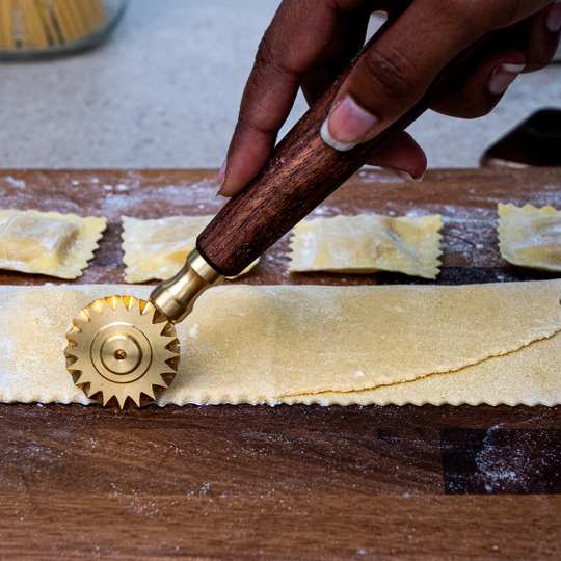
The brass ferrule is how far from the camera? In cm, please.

31.5

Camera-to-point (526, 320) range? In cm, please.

35.9

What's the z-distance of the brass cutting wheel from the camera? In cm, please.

31.6

